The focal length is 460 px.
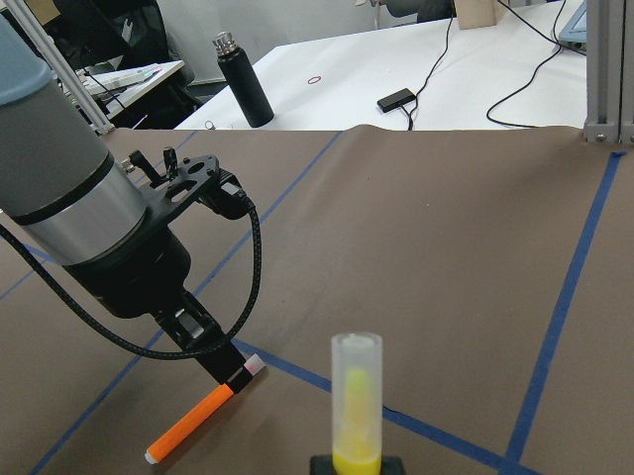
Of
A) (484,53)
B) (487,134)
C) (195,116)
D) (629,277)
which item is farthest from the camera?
(195,116)

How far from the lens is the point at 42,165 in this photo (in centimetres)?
26.9

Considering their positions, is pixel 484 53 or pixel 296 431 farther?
pixel 484 53

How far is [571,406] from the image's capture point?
0.323 meters

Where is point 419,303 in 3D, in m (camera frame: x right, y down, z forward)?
(0.098, 0.065, 0.438)

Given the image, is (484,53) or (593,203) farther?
(484,53)

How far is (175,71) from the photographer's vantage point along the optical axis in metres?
2.118

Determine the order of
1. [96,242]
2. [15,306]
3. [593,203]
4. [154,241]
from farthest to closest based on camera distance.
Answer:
[15,306] > [593,203] > [154,241] > [96,242]

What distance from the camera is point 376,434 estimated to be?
14.9cm

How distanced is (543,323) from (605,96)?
10.13 inches

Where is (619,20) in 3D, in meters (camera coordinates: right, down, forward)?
(0.275, -0.196, 0.412)

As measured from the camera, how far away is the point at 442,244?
1.581ft

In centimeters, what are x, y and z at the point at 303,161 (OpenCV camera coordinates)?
(-2.2, -11.7, 72.4)

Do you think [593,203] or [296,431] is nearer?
[296,431]

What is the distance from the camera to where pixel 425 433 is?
0.347 m

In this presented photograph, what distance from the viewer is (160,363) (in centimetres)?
51.2

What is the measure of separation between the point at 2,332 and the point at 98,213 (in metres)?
0.542

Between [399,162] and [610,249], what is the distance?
0.944ft

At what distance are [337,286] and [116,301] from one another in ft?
0.779

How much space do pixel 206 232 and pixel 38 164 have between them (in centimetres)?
41.4

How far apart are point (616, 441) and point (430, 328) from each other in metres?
0.158

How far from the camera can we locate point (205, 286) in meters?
0.584

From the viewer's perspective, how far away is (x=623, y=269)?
0.384 m
